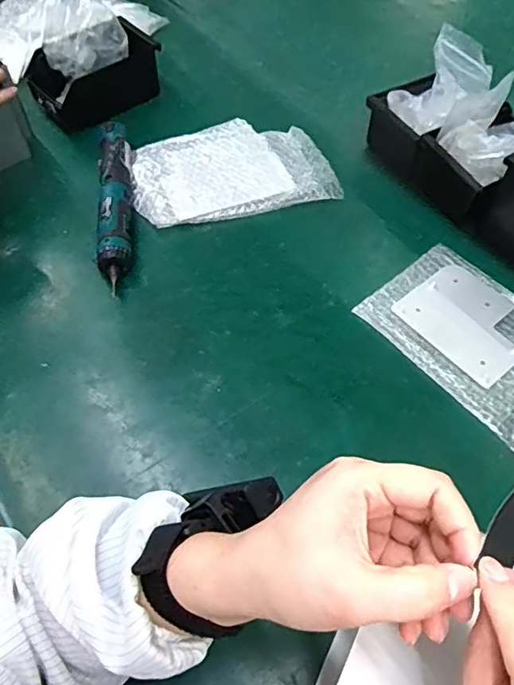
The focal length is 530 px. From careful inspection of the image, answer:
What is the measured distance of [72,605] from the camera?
0.31 meters

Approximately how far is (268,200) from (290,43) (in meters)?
0.39

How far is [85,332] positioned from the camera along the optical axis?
0.59m

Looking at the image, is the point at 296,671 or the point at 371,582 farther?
the point at 296,671

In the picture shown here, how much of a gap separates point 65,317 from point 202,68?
0.50 metres

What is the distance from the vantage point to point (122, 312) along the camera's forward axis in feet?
1.99

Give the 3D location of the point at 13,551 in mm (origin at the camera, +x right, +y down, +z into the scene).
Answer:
(-163, 140, 356)

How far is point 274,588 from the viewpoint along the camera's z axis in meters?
0.24

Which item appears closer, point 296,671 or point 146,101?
point 296,671

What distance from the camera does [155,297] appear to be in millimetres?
616

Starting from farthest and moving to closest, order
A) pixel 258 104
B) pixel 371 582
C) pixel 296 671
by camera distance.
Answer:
pixel 258 104 → pixel 296 671 → pixel 371 582

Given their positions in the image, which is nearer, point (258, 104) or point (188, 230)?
point (188, 230)

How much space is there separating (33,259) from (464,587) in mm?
573

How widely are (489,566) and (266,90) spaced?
77.0cm

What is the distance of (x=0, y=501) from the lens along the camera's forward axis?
0.48 meters

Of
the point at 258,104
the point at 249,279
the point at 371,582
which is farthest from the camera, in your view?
the point at 258,104

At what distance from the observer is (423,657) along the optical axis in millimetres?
305

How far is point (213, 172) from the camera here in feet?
2.32

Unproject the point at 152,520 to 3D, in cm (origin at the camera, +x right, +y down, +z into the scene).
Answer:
(-6.2, 10.6, 31.6)

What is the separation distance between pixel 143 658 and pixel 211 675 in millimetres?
165

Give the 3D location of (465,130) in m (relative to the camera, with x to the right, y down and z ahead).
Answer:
(0.255, -0.260, 0.651)

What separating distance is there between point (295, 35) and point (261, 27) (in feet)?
0.22

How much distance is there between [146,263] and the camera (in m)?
0.64
